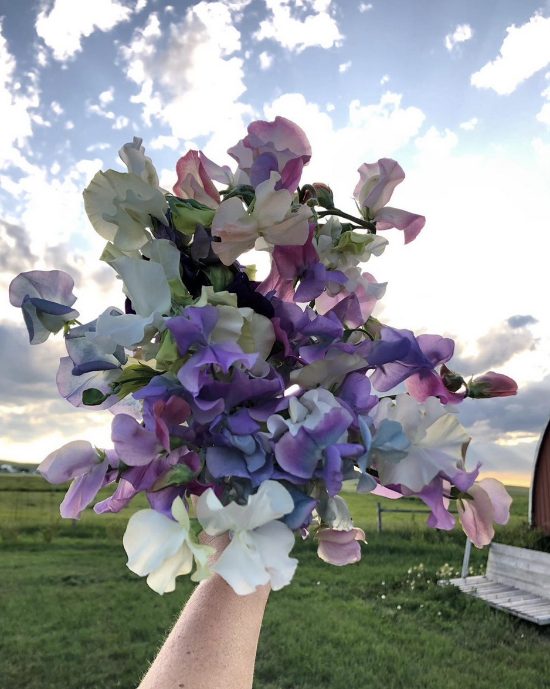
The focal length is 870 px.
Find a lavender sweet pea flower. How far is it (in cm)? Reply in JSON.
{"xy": [311, 435], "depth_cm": 40.1}
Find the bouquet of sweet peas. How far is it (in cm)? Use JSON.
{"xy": [254, 368], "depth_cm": 43.0}
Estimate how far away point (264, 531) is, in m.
0.39
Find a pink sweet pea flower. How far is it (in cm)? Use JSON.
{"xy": [258, 222], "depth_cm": 44.5}
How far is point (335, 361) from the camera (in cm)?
44.1
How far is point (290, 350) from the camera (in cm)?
45.5
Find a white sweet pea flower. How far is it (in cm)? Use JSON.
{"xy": [251, 537], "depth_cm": 38.7}
